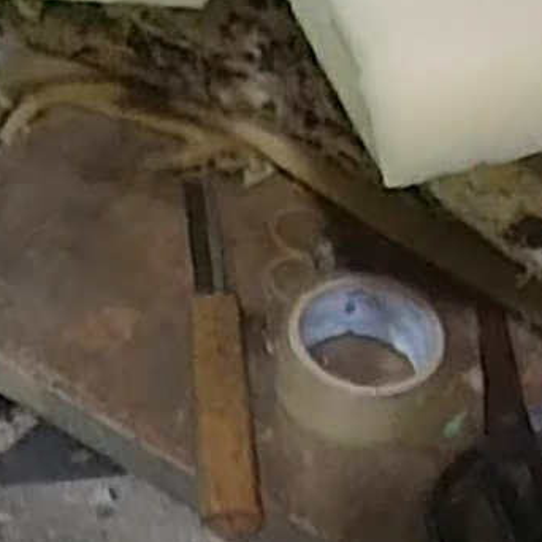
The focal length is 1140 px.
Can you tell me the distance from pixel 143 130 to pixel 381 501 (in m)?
0.335

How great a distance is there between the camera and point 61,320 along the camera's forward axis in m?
0.699

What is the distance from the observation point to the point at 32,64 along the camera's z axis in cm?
86.9

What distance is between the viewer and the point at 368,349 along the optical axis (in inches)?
27.87

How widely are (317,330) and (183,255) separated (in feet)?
0.357

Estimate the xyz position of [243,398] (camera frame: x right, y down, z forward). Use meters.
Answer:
(-0.016, 0.074, 0.656)

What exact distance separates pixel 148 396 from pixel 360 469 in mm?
133

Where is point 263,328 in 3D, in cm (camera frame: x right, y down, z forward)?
(-0.4, 3.6, 70.8)

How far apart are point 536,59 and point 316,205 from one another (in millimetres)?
421

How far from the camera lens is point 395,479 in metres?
0.633

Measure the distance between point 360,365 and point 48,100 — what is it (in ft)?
1.035

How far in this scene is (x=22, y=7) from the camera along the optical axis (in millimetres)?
802

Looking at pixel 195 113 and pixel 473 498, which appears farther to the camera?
pixel 195 113

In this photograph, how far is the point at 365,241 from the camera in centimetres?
75.8

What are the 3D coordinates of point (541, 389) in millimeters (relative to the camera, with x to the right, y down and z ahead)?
(162, 71, 688)

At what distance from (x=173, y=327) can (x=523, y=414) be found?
218 millimetres

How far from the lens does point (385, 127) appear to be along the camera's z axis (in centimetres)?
36.0

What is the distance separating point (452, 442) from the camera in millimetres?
656

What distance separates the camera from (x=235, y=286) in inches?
28.64
